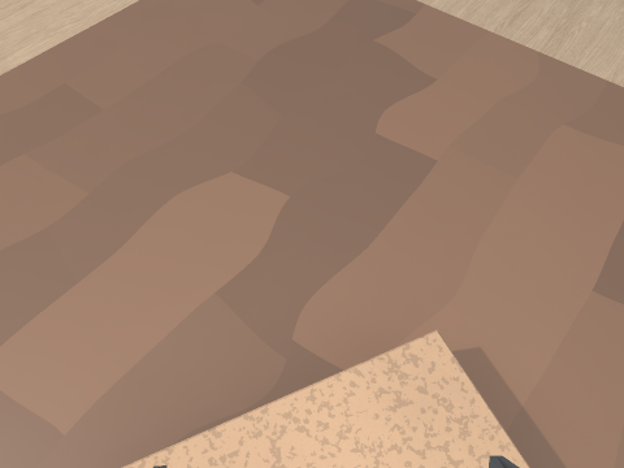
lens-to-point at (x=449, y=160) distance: 26.0 cm
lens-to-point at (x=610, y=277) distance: 22.5 cm
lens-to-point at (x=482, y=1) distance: 188.1 cm
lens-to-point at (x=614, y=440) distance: 18.6 cm
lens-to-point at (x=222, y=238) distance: 22.5 cm
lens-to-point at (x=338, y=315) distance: 20.7 cm
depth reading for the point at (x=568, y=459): 18.1 cm
